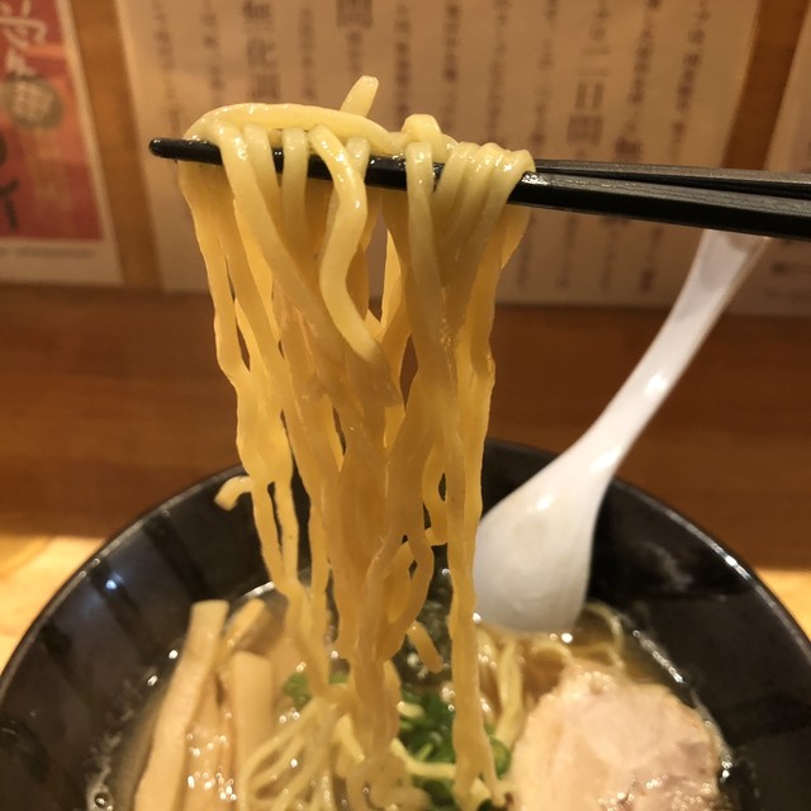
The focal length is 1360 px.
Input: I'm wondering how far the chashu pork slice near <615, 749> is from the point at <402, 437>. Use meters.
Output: roughly 0.121 m
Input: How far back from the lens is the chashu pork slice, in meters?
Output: roughly 0.361 m
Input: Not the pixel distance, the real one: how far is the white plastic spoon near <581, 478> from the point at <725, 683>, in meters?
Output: roughly 0.067 m
